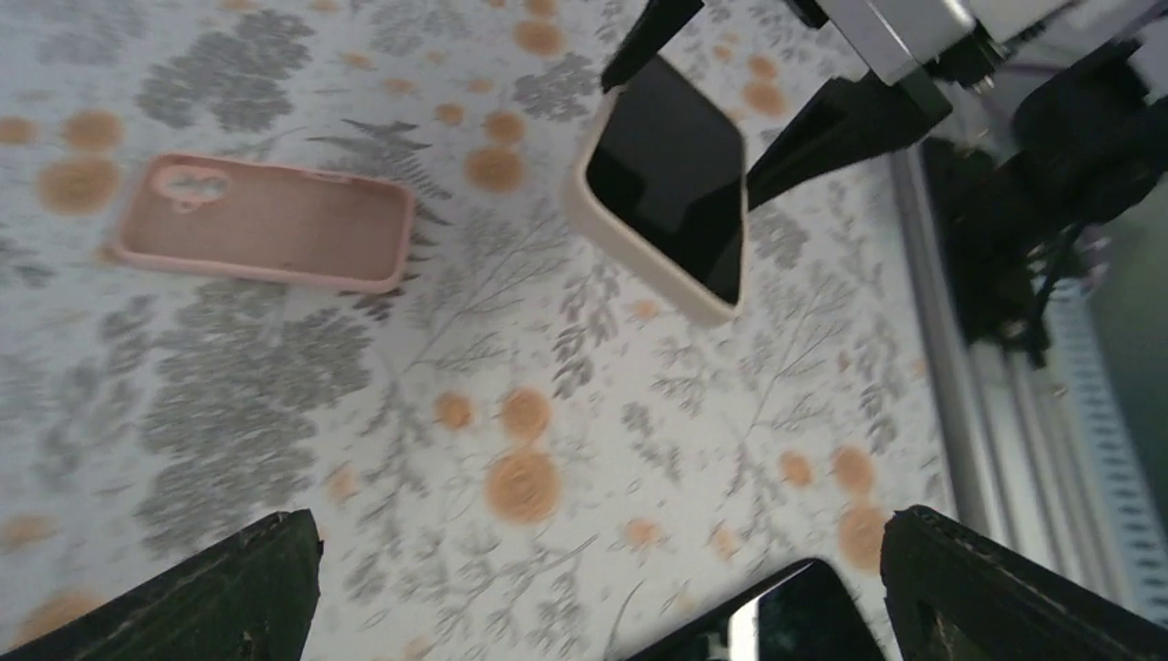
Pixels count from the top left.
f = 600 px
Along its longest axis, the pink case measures 15.4 cm.
